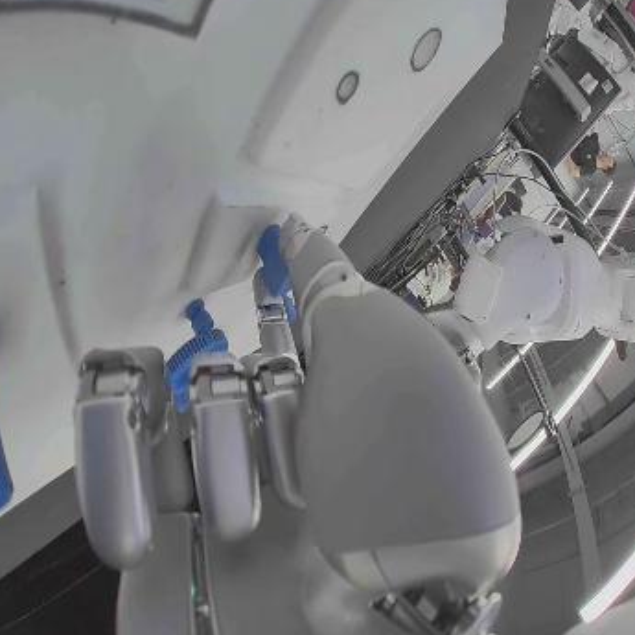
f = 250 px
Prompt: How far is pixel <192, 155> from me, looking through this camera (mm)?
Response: 77 millimetres

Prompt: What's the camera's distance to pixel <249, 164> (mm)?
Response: 99 millimetres

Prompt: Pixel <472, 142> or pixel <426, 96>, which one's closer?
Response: pixel <426, 96>

